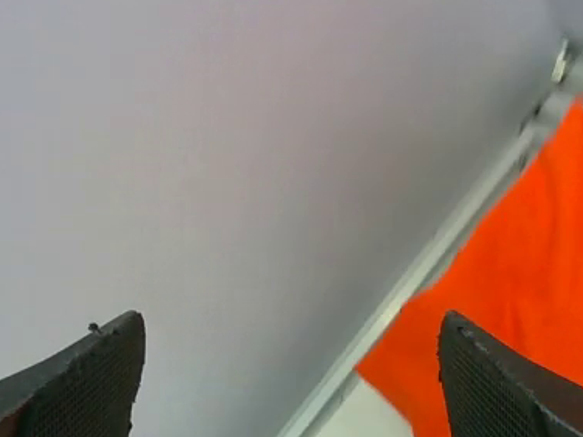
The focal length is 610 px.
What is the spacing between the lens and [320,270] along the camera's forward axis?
38.7cm

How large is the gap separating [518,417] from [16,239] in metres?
0.22

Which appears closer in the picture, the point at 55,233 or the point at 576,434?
the point at 576,434

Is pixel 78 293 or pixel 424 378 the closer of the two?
pixel 78 293

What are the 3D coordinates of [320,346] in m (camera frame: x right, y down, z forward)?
(0.020, 0.087, 0.407)

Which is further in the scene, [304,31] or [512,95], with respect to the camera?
[512,95]

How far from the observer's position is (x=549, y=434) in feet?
0.26

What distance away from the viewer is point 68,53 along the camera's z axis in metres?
0.23

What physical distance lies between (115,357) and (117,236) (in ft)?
0.52

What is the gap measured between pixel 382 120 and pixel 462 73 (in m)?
0.07

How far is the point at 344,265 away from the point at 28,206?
212 millimetres

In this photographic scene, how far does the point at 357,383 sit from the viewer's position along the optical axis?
0.38 meters

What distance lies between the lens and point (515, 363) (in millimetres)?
112

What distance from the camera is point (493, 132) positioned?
0.43 metres

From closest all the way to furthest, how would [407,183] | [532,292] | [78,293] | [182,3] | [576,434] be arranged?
[576,434], [182,3], [78,293], [532,292], [407,183]

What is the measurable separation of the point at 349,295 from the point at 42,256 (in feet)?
0.71

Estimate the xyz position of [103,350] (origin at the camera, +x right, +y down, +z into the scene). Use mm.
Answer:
(-38, 27, 122)

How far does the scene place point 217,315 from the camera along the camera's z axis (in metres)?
0.35

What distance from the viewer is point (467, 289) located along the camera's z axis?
1.107ft

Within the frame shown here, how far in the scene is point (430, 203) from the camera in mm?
427

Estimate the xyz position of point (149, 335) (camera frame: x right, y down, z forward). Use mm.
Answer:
(-75, 62, 320)

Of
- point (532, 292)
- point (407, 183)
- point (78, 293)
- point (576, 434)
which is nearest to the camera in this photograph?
point (576, 434)

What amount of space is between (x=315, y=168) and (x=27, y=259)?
158 millimetres
